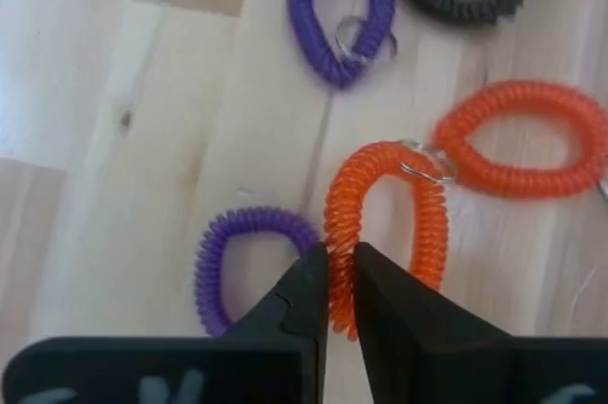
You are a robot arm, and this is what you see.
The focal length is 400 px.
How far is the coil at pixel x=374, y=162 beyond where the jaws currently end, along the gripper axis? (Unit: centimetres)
Approx. 3.0 centimetres.
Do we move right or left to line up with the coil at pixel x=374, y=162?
For the coil at pixel x=374, y=162, it's right.
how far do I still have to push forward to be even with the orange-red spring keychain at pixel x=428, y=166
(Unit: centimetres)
3.7 centimetres forward.
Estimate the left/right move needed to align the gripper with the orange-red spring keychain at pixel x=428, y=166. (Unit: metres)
Maybe 0.033 metres right.
